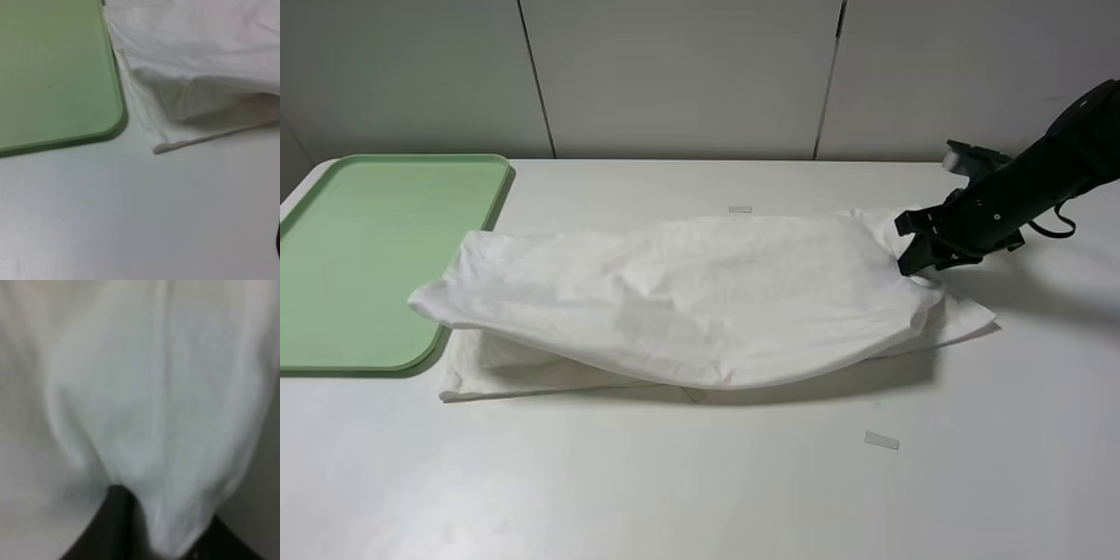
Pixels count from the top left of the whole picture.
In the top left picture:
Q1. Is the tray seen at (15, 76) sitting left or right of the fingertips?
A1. left

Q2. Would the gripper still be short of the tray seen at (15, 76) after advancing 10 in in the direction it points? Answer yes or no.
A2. Yes

